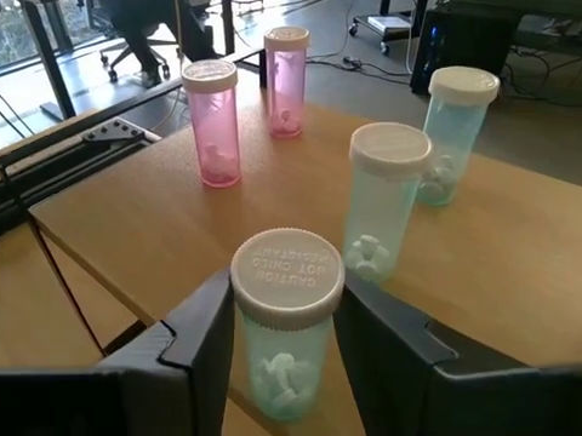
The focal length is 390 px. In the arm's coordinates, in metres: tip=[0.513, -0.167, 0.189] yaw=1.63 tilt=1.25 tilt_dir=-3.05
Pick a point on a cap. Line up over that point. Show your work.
Cap: at (287, 271)
Spot straight below the gripper: (290, 285)
Error right in the picture ≈ 0.000 m
Error up in the picture ≈ -0.006 m, after correcting for the viewing angle (in raw pixels, the point is above the landing spot)
Picture right, in the arm's axes = (cos(yaw), sin(yaw)) = (cos(1.63), sin(1.63)) = (-0.059, 0.998)
Picture up, in the arm's axes = (-sin(yaw), cos(yaw)) = (-0.998, -0.059)
Move = error right × picture right + error up × picture up = 0.000 × (-0.059, 0.998) + (-0.006) × (-0.998, -0.059) = (0.006, 0.000) m
Target = tip + move = (0.513, -0.167) + (0.006, 0.000) = (0.519, -0.167) m
Length of the move = √(0.006² + 0.000²) = 0.006 m
Lined up already (within 0.02 m)? 0.006 < 0.02, so yes
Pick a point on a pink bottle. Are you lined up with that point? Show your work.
Pink bottle: at (210, 76)
Spot straight below the gripper: (290, 285)
Error right in the picture ≈ -0.029 m
Error up in the picture ≈ 0.109 m
Picture right, in the arm's axes = (cos(yaw), sin(yaw)) = (cos(1.63), sin(1.63)) = (-0.059, 0.998)
Picture up, in the arm's axes = (-sin(yaw), cos(yaw)) = (-0.998, -0.059)
Move = error right × picture right + error up × picture up = -0.029 × (-0.059, 0.998) + 0.109 × (-0.998, -0.059) = (-0.107, -0.035) m
Target = tip + move = (0.513, -0.167) + (-0.107, -0.035) = (0.406, -0.202) m
Length of the move = √((-0.107)² + (-0.035)²) = 0.113 m
Lined up (within 0.02 m)? 0.113 ≥ 0.02, so no
